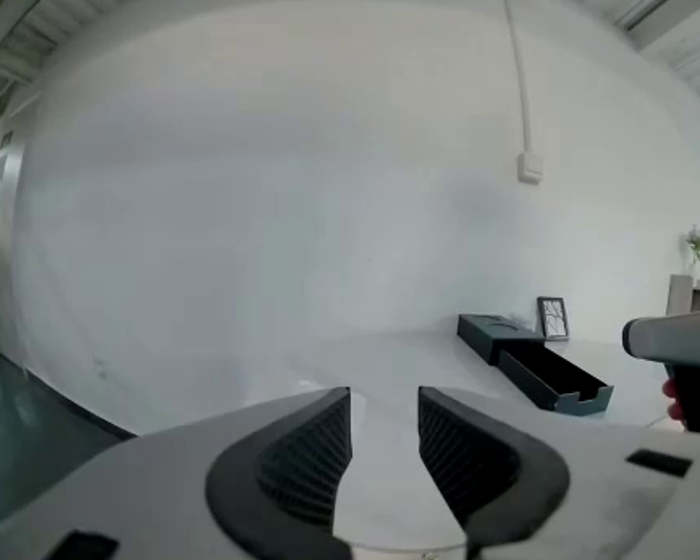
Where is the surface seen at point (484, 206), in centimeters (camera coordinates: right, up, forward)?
(41.9, 23.4, 67.7)

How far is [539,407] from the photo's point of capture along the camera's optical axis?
1.016 ft

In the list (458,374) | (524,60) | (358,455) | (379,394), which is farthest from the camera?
(524,60)

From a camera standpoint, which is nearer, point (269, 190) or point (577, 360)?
point (577, 360)

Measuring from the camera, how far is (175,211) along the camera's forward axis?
0.762 meters

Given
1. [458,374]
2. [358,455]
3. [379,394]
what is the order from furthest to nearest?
[458,374], [379,394], [358,455]

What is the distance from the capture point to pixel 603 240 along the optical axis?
63.4 centimetres

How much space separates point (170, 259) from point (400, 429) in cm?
88.0

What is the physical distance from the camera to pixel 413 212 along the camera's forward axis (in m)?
0.699

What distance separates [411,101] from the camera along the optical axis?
0.668 meters

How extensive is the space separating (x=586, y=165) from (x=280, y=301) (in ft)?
3.992

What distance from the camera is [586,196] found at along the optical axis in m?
0.629

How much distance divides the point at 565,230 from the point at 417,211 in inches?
21.73

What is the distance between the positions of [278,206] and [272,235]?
9.1cm

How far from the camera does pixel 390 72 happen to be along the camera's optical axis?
0.664 metres

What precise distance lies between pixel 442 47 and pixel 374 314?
3.244 feet

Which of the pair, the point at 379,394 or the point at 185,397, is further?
the point at 185,397

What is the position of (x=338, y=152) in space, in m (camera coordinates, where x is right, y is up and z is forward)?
(-0.043, 0.389, 0.703)

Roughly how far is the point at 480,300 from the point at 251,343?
75.0 centimetres

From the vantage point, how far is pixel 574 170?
62.5 centimetres

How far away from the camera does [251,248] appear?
748mm

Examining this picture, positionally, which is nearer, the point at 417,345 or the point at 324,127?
the point at 417,345

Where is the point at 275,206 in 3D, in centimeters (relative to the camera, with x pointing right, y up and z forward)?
(-23.1, 22.3, 73.1)
